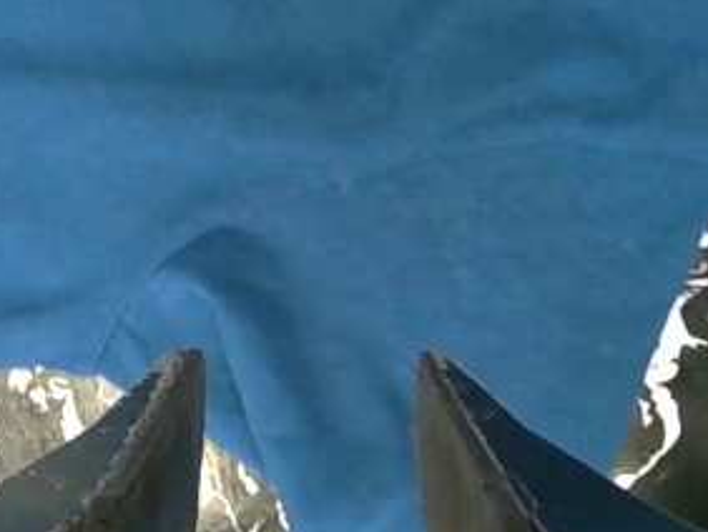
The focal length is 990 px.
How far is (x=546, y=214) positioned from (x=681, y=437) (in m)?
0.085

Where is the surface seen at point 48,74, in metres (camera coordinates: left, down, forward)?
(0.087, -0.055, 0.275)

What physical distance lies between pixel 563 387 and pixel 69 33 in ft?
0.585

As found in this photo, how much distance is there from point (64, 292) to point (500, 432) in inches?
8.42

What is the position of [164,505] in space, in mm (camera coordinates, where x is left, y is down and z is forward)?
(21, 27, 110)

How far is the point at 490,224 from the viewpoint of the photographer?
0.937ft

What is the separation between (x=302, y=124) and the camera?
0.913ft

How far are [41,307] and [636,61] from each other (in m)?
0.187

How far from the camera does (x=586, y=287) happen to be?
0.953 feet

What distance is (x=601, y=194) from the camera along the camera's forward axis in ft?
0.919

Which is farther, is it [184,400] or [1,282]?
[1,282]

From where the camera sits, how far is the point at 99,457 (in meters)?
0.100

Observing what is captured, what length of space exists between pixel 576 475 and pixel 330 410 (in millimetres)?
204

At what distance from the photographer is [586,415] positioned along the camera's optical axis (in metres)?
0.303

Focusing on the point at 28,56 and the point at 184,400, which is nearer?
the point at 184,400

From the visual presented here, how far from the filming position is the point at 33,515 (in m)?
0.085

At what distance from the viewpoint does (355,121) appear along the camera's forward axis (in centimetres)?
27.8

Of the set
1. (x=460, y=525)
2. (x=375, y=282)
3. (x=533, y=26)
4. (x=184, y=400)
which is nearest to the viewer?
(x=460, y=525)

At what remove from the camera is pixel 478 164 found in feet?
0.918

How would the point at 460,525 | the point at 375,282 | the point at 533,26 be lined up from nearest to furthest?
the point at 460,525
the point at 533,26
the point at 375,282

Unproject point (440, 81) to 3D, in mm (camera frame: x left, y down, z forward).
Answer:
(-24, -51, 272)

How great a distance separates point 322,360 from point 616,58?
0.393 ft

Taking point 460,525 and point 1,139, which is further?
point 1,139
